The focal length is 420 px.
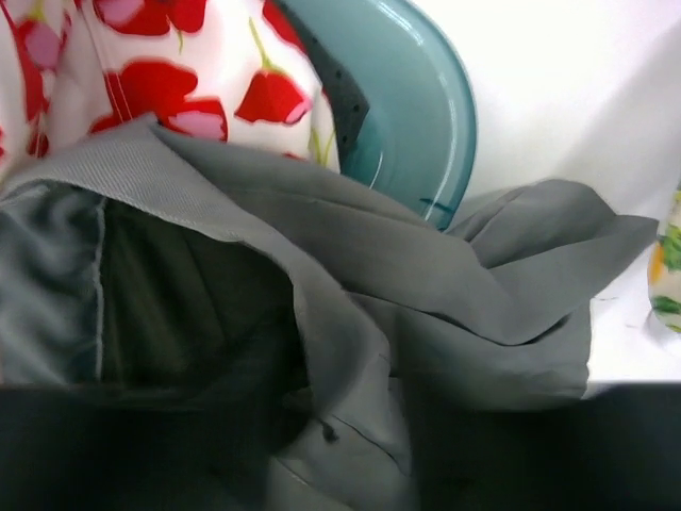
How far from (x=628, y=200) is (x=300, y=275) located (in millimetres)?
317

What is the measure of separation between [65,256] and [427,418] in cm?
15.1

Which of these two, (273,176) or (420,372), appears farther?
(273,176)

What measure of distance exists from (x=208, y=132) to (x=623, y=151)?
12.23 inches

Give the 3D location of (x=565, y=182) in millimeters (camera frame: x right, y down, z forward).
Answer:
(160, -56, 300)

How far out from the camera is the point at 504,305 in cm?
22.6

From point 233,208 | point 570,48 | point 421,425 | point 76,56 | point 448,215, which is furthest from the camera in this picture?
point 570,48

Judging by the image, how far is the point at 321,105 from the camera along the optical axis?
7.71 inches

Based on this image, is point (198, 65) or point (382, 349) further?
point (198, 65)

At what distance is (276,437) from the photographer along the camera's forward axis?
10.6cm

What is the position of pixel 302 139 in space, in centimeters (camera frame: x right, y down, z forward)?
(-1.9, -5.5, 18.9)

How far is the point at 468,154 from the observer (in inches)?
8.79

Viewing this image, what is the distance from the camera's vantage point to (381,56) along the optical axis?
224 mm

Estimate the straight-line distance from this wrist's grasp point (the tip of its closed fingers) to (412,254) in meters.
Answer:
0.064

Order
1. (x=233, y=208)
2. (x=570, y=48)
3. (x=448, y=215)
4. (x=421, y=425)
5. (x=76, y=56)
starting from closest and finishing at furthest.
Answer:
(x=421, y=425)
(x=233, y=208)
(x=76, y=56)
(x=448, y=215)
(x=570, y=48)

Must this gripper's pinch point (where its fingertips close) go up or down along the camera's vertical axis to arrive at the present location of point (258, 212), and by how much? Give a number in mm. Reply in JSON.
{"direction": "up", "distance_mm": 39}

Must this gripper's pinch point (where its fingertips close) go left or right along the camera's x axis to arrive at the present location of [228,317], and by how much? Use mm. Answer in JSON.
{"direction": "left", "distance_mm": 47}

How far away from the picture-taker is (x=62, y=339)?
0.179 metres

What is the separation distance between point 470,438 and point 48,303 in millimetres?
176

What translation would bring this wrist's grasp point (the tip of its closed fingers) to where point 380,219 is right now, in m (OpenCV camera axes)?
(0.018, -0.038, 0.046)

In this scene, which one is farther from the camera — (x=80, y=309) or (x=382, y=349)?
(x=80, y=309)

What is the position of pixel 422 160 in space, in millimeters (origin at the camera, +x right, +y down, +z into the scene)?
(44, -56, 235)

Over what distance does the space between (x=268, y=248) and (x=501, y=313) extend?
154 millimetres

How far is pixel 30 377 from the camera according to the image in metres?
0.181

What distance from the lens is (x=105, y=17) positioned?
0.173 metres

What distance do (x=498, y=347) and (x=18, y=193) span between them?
218mm

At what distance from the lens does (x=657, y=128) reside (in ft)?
1.047
